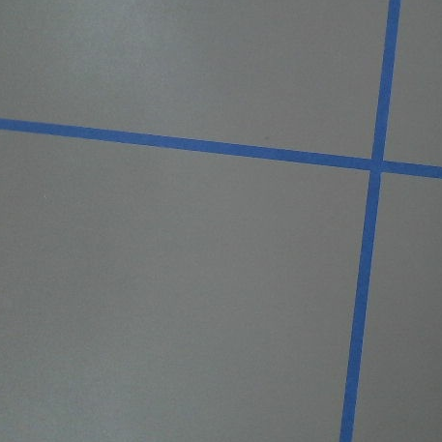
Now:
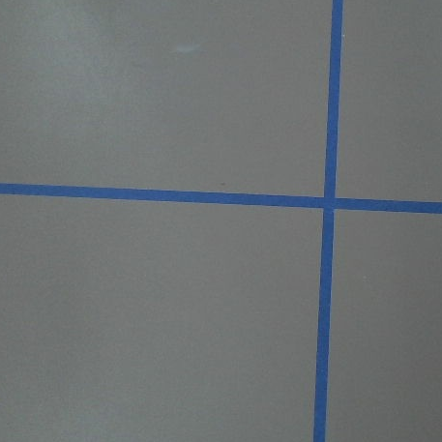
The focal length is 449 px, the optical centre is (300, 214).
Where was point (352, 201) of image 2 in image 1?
[401, 165]
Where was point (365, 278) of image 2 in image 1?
[408, 246]
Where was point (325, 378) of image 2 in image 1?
[359, 346]
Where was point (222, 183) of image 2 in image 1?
[266, 137]
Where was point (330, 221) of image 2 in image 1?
[376, 185]
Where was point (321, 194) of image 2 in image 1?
[369, 156]
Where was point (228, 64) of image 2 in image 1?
[279, 11]
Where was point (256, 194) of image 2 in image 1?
[300, 151]
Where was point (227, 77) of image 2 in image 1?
[277, 25]
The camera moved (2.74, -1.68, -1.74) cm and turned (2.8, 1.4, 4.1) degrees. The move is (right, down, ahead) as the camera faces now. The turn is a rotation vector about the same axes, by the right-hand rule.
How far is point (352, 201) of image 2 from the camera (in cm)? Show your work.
In image 1: (401, 165)
Lens distortion: small
Corrected for the turn = (401, 165) rotated by (-2.8, -1.4, -4.1) degrees = (386, 181)
Shift in x = 386 - 352 = 34 px
Pixels from centre = 386 - 300 = 86 px
Depth = (focal length * move right - pixels from centre * move ahead) / shift = (449 * 2.74 - 86 * (-1.74)) / 34 = (1230.26 - (-149.64)) / 34 = 1379.9 / 34 = 40.6 cm
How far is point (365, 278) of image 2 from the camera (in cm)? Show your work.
In image 1: (408, 246)
Lens distortion: small
Corrected for the turn = (408, 246) rotated by (-2.8, -1.4, -4.1) degrees = (400, 260)
Shift in x = 400 - 365 = 35 px
Pixels from centre = 400 - 300 = 100 px
Depth = (focal length * move right - pixels from centre * move ahead) / shift = (449 * 2.74 - 100 * (-1.74)) / 35 = (1230.26 - (-174)) / 35 = 1404.26 / 35 = 40.1 cm
